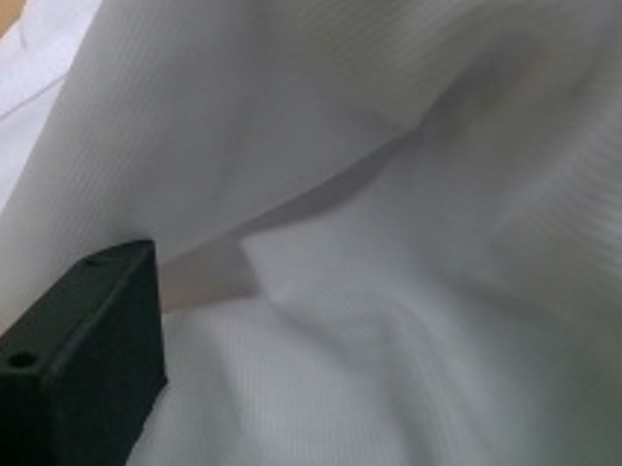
In this photo, does point (24, 291) lie less than 4cm from the point the shot was taken from? no
distance camera point (203, 230)
Use cm. 8.3
30cm — is point (33, 92) closer than that to the camera? yes
Which is at a greater distance from the camera, point (265, 33) or point (224, 244)? point (224, 244)
